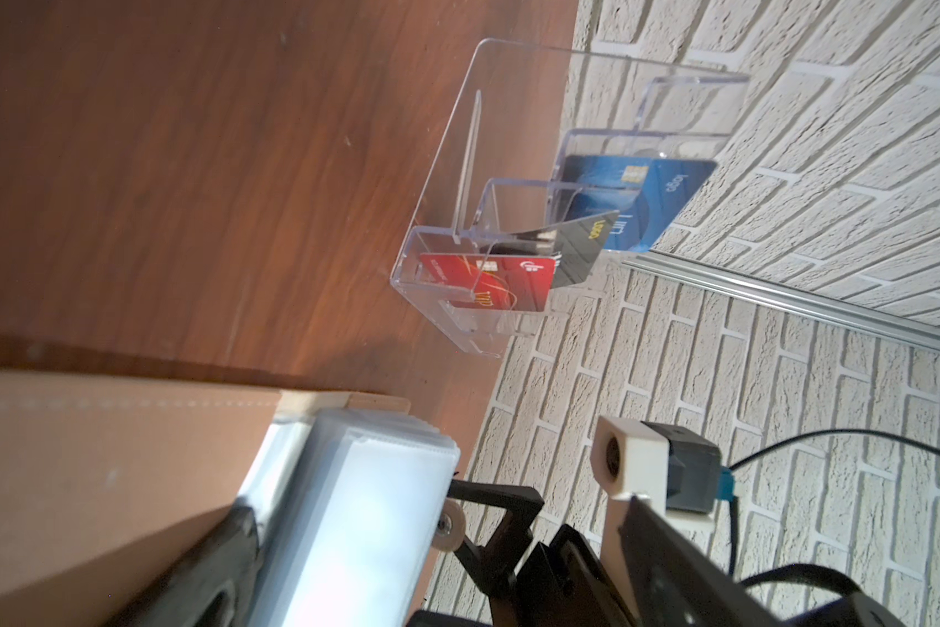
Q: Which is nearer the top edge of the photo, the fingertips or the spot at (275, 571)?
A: The fingertips.
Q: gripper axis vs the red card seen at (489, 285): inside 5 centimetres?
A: Yep.
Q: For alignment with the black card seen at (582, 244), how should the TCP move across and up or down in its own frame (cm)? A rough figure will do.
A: Right 6 centimetres and up 4 centimetres.
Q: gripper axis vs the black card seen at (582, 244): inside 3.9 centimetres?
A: Nope.
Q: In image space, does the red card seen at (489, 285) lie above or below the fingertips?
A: Above.
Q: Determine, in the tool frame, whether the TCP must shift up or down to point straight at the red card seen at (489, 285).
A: Up.
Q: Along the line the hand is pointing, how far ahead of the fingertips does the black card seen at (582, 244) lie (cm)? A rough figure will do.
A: 9 centimetres.
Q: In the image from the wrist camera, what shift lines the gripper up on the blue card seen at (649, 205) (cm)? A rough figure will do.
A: Right 9 centimetres and up 5 centimetres.
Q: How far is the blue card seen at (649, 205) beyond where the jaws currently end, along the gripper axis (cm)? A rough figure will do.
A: 10 centimetres.
